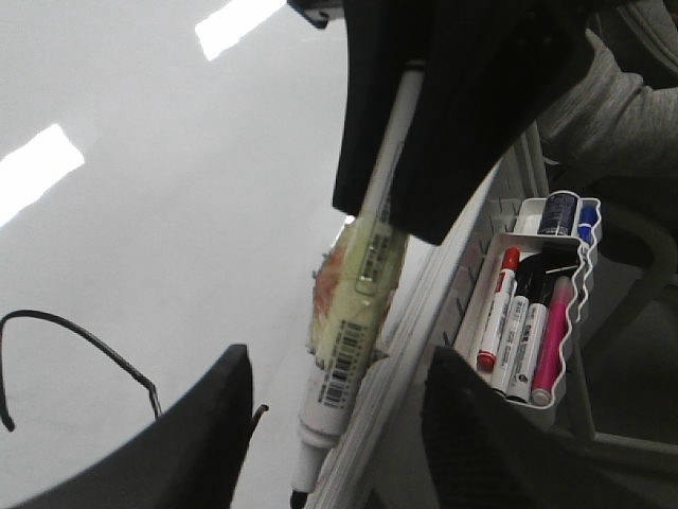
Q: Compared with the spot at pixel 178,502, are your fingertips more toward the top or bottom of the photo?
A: The fingertips are nearer the top of the photo than the spot at pixel 178,502.
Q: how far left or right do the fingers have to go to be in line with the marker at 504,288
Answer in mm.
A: Maybe 160 mm to the right.
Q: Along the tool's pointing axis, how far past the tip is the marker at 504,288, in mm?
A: I'd say 344 mm.
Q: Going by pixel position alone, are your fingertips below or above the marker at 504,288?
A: The fingertips appear below the marker at 504,288 in the picture.
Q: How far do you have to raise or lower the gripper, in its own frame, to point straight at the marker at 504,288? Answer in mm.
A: Go 149 mm down.
